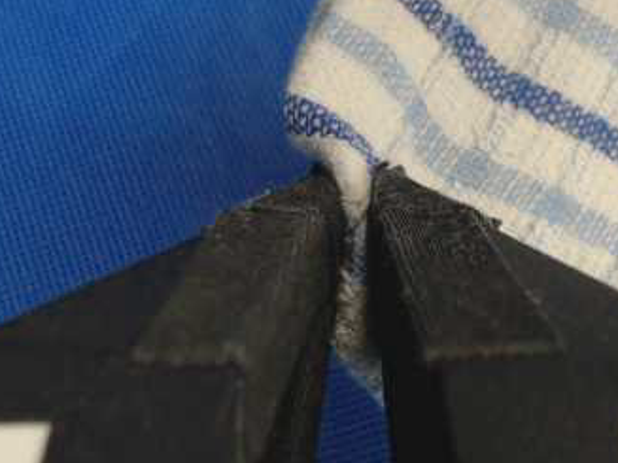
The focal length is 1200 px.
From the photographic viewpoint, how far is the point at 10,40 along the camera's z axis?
20.7cm

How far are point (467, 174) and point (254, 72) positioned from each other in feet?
0.14

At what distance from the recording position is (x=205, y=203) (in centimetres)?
19.3

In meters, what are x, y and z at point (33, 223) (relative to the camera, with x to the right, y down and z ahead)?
(-0.044, -0.001, 0.194)

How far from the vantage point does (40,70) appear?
0.670 ft

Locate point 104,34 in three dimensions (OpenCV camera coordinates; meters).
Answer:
(-0.035, -0.034, 0.205)

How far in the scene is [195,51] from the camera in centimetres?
20.2

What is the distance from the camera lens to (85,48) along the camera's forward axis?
8.07 inches

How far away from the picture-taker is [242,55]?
20.1 centimetres

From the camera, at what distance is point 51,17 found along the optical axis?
208mm

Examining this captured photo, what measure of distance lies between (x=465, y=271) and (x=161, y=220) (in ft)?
0.31

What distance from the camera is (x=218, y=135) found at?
0.642 feet

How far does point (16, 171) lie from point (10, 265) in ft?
0.05

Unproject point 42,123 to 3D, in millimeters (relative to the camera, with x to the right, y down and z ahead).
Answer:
(-44, -18, 200)

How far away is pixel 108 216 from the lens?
0.633 ft
